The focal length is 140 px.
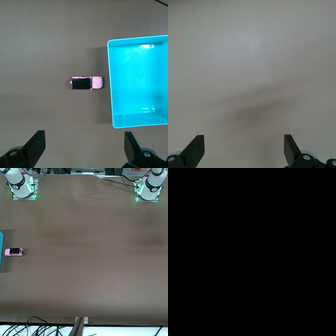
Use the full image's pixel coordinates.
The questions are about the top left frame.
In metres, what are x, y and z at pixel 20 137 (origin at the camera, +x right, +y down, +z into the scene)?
(-0.295, 0.249, 0.650)

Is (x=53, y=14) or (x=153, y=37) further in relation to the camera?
(x=53, y=14)

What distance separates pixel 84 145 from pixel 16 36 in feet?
1.827

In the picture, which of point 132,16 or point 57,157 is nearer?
point 132,16

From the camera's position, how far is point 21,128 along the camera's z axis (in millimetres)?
643

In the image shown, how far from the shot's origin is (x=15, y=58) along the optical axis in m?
0.595

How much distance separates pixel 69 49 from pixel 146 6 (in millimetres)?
353

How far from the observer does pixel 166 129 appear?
579mm

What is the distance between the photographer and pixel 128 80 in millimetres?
562

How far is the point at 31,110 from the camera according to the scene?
62.4 cm

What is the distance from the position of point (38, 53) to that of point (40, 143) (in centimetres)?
50.2

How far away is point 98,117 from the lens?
60.1cm

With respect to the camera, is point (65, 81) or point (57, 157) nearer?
point (65, 81)

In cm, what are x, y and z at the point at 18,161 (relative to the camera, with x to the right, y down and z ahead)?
(-4.6, 5.6, 10.0)

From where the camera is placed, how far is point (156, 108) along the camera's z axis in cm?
56.2

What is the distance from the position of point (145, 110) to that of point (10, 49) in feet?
2.066

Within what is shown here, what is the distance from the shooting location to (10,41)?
0.586 metres
